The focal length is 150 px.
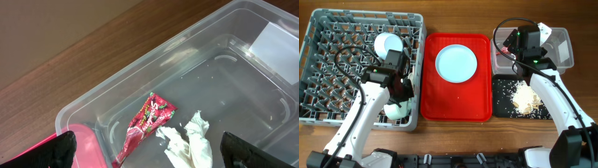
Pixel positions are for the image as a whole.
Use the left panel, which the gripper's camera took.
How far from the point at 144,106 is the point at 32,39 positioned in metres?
0.29

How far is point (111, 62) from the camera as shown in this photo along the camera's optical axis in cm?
33.9

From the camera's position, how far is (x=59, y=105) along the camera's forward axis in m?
0.32

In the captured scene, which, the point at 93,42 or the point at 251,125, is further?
the point at 93,42

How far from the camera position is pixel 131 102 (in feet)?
0.91

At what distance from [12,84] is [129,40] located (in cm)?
30.4

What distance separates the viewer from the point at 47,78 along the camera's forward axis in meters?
0.35

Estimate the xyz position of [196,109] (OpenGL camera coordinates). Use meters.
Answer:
(0.081, -0.044, -0.253)

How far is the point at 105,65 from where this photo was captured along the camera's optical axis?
0.34 m

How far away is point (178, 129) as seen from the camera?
24.3cm

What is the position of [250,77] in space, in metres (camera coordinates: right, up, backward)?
(0.175, 0.010, -0.258)

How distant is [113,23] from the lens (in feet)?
1.28

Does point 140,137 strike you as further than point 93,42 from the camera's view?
No

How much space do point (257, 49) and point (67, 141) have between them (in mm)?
283

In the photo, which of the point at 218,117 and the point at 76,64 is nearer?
the point at 218,117

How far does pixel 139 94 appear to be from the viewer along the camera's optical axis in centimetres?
27.3

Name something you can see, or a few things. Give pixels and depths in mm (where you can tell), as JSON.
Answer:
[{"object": "clear tub", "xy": [224, 60]}, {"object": "white tissue", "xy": [200, 147], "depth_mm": 205}, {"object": "red wrapper", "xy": [149, 116], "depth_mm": 251}]

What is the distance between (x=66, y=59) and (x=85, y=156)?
9.56 inches
